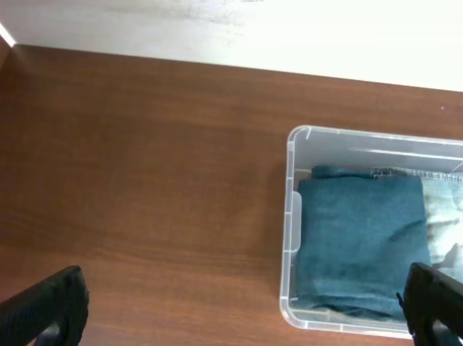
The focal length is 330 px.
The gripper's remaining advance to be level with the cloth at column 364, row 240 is 0.311 metres.
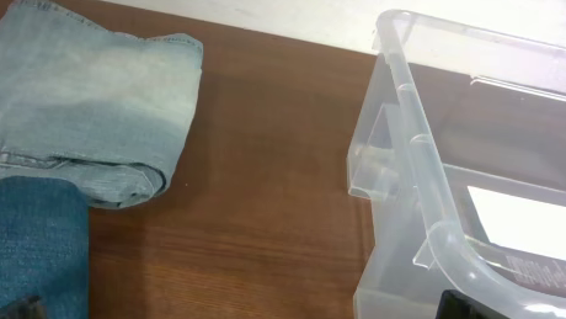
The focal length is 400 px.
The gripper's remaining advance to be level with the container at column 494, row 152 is 0.291 metres.
